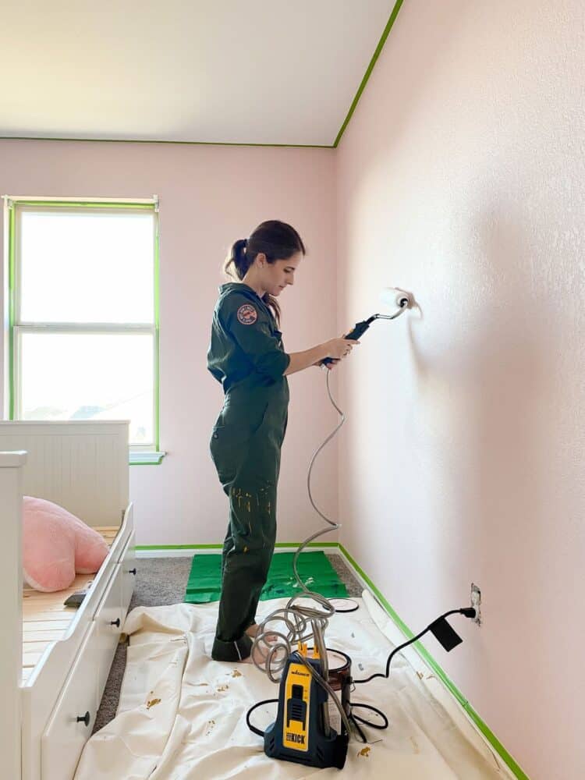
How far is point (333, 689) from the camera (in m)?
1.475
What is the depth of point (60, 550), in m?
1.877
